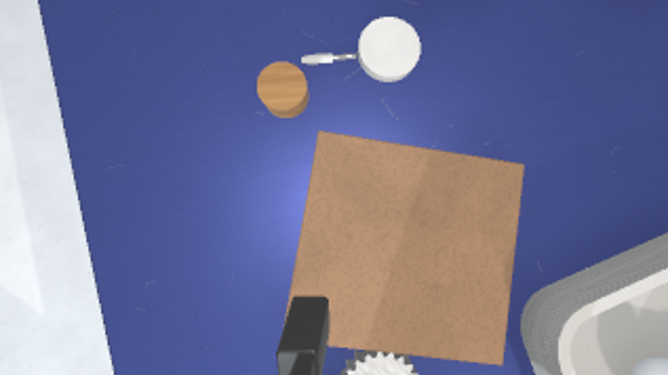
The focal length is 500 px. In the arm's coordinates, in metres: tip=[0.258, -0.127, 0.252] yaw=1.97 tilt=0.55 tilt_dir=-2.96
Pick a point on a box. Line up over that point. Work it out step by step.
Box: at (409, 247)
Spot straight below the gripper: (406, 242)
Error right in the picture: about 0.002 m
Error up in the picture: about -0.004 m
Picture right, in the arm's axes = (cos(yaw), sin(yaw)) = (cos(1.97), sin(1.97)) = (-0.389, 0.921)
Picture up, in the arm's axes = (-sin(yaw), cos(yaw)) = (-0.921, -0.389)
Move = error right * picture right + error up * picture up = 0.002 * (-0.389, 0.921) + (-0.004) * (-0.921, -0.389) = (0.003, 0.003) m
Goal = tip + move = (0.258, -0.127) + (0.003, 0.003) = (0.261, -0.124) m
Distance to move = sqrt(0.003^2 + 0.003^2) = 0.004 m
Lined up to begin with (within 0.02 m)? 0.004 < 0.02, so yes
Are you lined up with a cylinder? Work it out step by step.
Cylinder: at (283, 89)
Spot straight below the gripper: (406, 242)
Error right in the picture: about -0.085 m
Error up in the picture: about 0.097 m
Picture right, in the arm's axes = (cos(yaw), sin(yaw)) = (cos(1.97), sin(1.97)) = (-0.389, 0.921)
Picture up, in the arm's axes = (-sin(yaw), cos(yaw)) = (-0.921, -0.389)
Move = error right * picture right + error up * picture up = -0.085 * (-0.389, 0.921) + 0.097 * (-0.921, -0.389) = (-0.056, -0.116) m
Goal = tip + move = (0.258, -0.127) + (-0.056, -0.116) = (0.202, -0.243) m
Distance to move = sqrt((-0.056)^2 + (-0.116)^2) = 0.129 m
Lined up (within 0.02 m)? 0.129 >= 0.02, so no
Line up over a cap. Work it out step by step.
Cap: at (388, 49)
Spot straight below the gripper: (406, 242)
Error right in the picture: about -0.015 m
Error up in the picture: about 0.134 m
Picture right, in the arm's axes = (cos(yaw), sin(yaw)) = (cos(1.97), sin(1.97)) = (-0.389, 0.921)
Picture up, in the arm's axes = (-sin(yaw), cos(yaw)) = (-0.921, -0.389)
Move = error right * picture right + error up * picture up = -0.015 * (-0.389, 0.921) + 0.134 * (-0.921, -0.389) = (-0.118, -0.066) m
Goal = tip + move = (0.258, -0.127) + (-0.118, -0.066) = (0.140, -0.193) m
Distance to move = sqrt((-0.118)^2 + (-0.066)^2) = 0.135 m
Lined up to begin with (within 0.02 m)? 0.135 >= 0.02, so no
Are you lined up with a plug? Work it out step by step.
Plug: at (325, 57)
Spot straight below the gripper: (406, 242)
Error right in the picture: about -0.060 m
Error up in the picture: about 0.127 m
Picture right, in the arm's axes = (cos(yaw), sin(yaw)) = (cos(1.97), sin(1.97)) = (-0.389, 0.921)
Picture up, in the arm's axes = (-sin(yaw), cos(yaw)) = (-0.921, -0.389)
Move = error right * picture right + error up * picture up = -0.060 * (-0.389, 0.921) + 0.127 * (-0.921, -0.389) = (-0.094, -0.105) m
Goal = tip + move = (0.258, -0.127) + (-0.094, -0.105) = (0.164, -0.232) m
Distance to move = sqrt((-0.094)^2 + (-0.105)^2) = 0.141 m
Lined up (within 0.02 m)? 0.141 >= 0.02, so no
